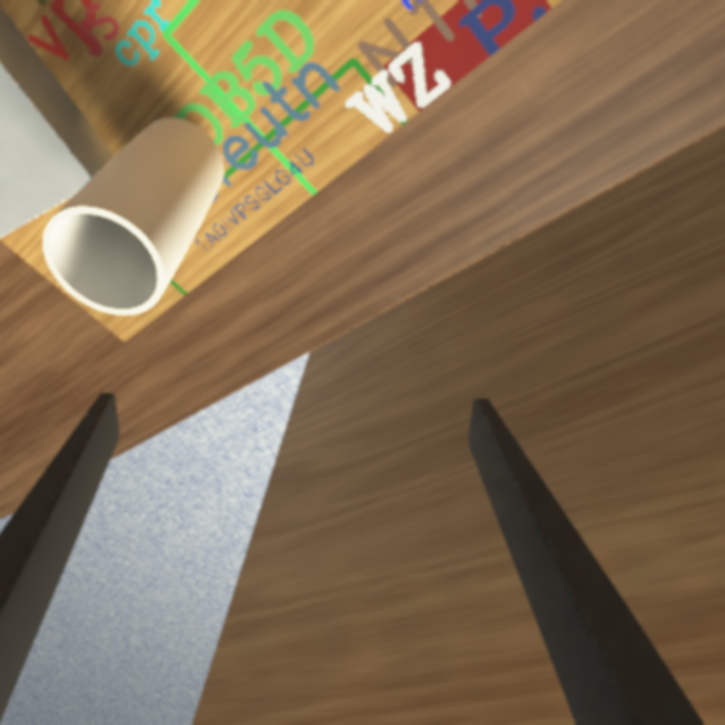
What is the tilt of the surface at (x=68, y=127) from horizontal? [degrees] 90°
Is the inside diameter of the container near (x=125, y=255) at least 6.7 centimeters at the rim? no
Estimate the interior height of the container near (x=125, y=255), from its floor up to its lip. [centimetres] 7.9 centimeters
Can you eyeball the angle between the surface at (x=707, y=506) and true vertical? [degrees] 0°
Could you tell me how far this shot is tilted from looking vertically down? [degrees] 43°
